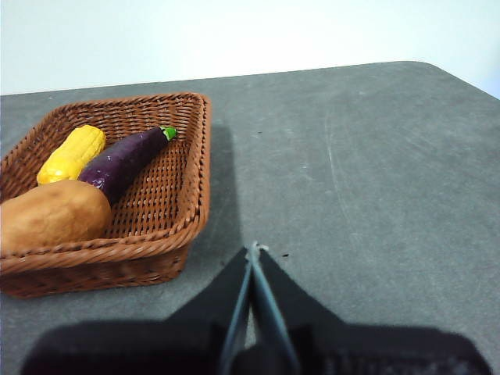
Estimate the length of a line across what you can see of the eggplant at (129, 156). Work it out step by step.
Actual size ≈ 3.6 cm
Edges: (115, 143), (142, 168)
Size in the image = √((142 − 115)² + (168 − 143)²) = 37 px
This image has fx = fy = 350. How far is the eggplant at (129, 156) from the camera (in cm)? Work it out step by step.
Depth = focal length × actual size ÷ size in the image = 350 × 3.6 ÷ 37 = 34.1 cm
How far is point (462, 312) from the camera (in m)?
0.241
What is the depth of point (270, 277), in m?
0.101
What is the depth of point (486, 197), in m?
0.342
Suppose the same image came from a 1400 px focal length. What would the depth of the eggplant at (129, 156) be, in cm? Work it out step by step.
Depth = focal length × actual size ÷ size in the image = 1400 × 3.6 ÷ 37 = 136.2 cm
